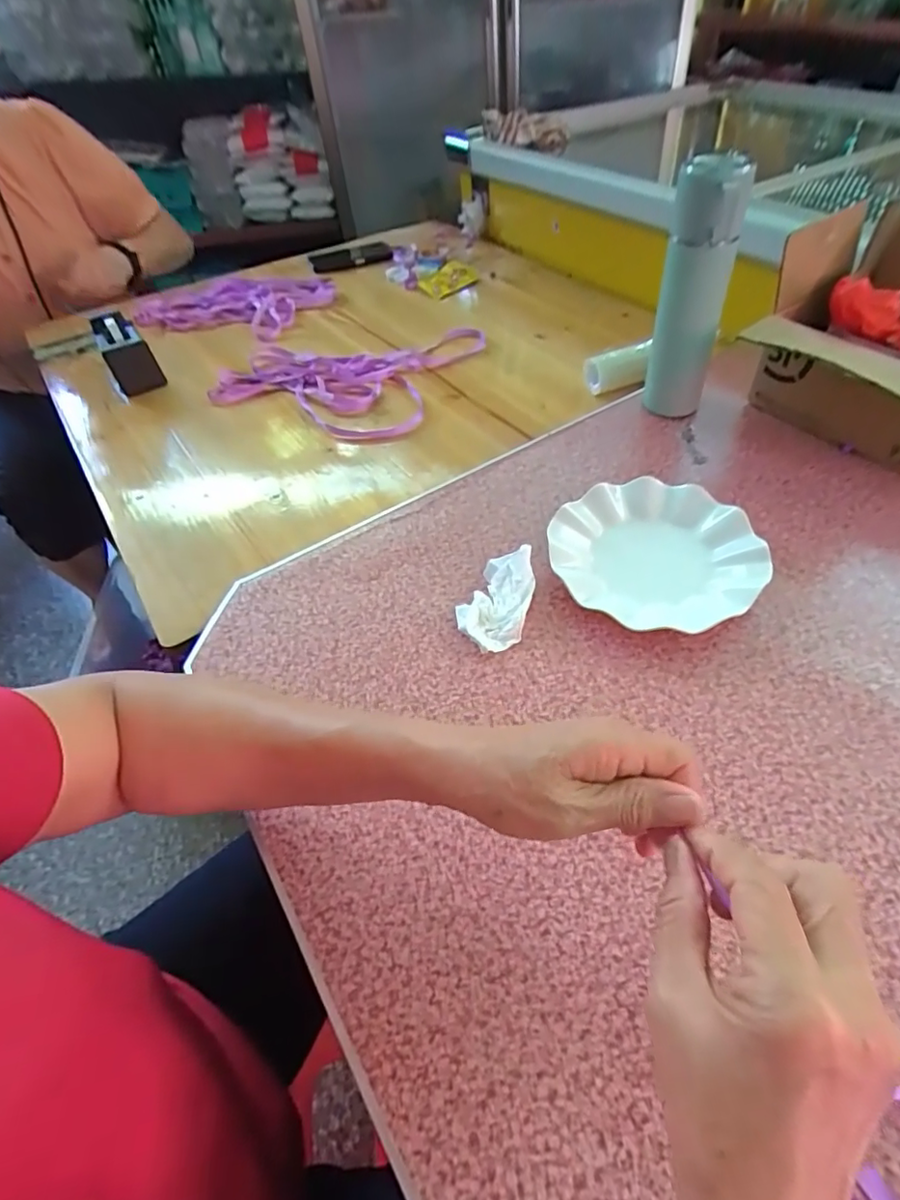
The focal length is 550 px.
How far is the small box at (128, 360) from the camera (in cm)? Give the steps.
Opposite edges: (105, 313), (147, 393)
Physical span ≈ 13.7 cm
Apparent span = √((147 - 105)² + (393 - 313)²) = 90 px
Depth = focal length × physical span / apparent span = 550 × 13.7 / 90 = 83.7 cm
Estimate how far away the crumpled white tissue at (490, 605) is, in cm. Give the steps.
Opposite edges: (530, 545), (466, 636)
Physical span ≈ 9.6 cm
Apparent span = √((530 - 466)² + (636 - 545)²) = 111 px
Depth = focal length × physical span / apparent span = 550 × 9.6 / 111 = 47.6 cm
